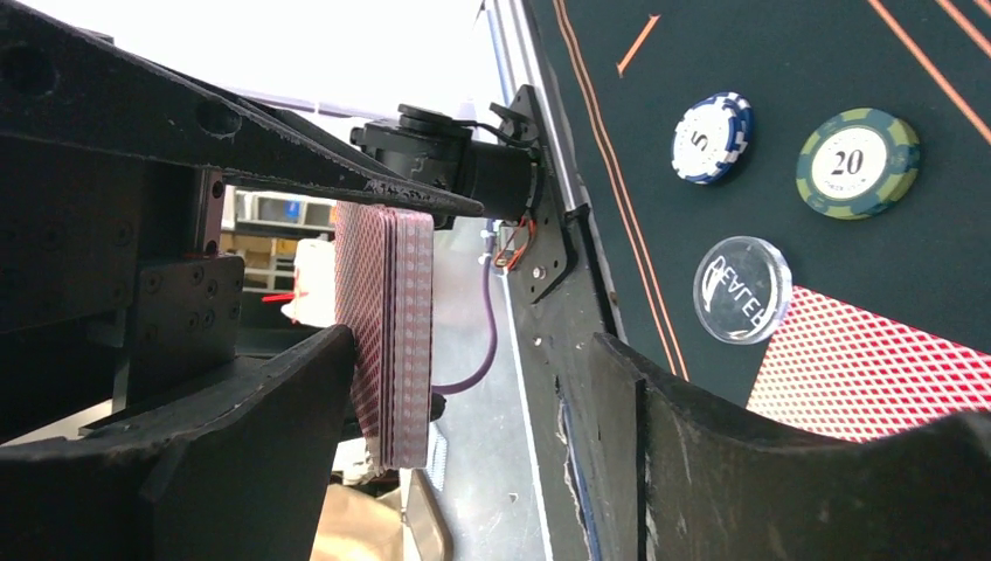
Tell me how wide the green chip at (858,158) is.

Roughly 4.0 cm

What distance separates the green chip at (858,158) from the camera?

Roughly 18.2 cm

